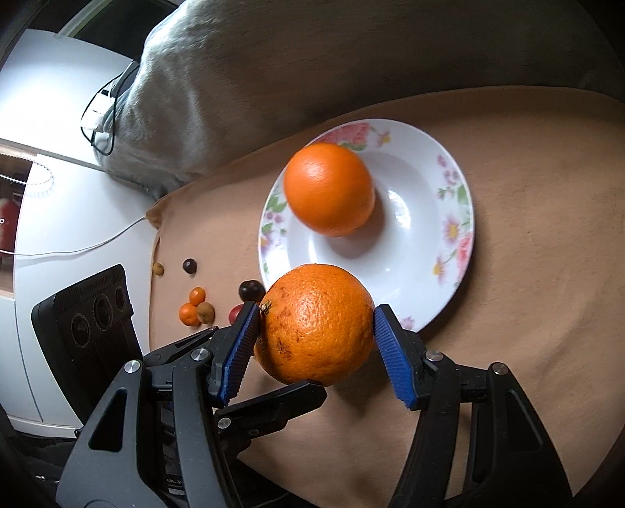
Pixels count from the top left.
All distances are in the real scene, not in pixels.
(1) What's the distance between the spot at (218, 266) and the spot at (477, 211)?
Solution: 30.6 cm or so.
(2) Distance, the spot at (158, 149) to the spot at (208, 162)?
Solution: Estimated: 7.9 cm.
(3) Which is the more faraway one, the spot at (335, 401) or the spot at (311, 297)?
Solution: The spot at (335, 401) is farther.
